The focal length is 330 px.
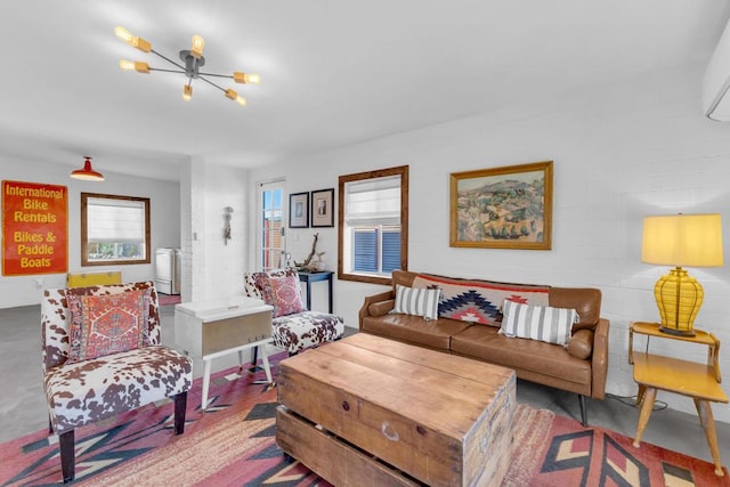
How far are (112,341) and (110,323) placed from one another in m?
0.11

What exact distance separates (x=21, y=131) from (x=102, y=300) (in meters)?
3.43

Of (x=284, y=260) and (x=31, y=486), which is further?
(x=284, y=260)

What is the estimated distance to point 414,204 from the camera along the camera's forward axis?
3828mm

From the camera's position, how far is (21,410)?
2297mm

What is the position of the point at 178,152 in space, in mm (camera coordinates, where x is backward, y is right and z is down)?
(-4863, -2710, -1326)

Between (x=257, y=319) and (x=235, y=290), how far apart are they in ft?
11.8

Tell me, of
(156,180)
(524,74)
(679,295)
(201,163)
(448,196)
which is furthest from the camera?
(156,180)

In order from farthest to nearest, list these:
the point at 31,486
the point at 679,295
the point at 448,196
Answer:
the point at 448,196, the point at 679,295, the point at 31,486

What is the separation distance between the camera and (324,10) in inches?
72.1

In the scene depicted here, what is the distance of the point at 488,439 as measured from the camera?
142 centimetres

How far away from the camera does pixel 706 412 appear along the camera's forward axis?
1779 mm

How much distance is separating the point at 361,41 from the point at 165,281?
21.0 feet

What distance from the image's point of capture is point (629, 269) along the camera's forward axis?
8.48 feet

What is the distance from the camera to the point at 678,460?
6.02 feet

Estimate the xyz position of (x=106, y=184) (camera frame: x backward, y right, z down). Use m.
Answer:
(-6.32, -4.88, -1.12)

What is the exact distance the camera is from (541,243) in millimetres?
2971

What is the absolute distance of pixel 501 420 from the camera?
1.56 meters

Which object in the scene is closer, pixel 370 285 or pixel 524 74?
pixel 524 74

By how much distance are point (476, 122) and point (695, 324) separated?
238cm

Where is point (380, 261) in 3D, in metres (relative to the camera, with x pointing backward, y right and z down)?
(-4.24, 0.20, 0.23)

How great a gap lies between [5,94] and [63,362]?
2541mm

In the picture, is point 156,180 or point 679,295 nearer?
point 679,295
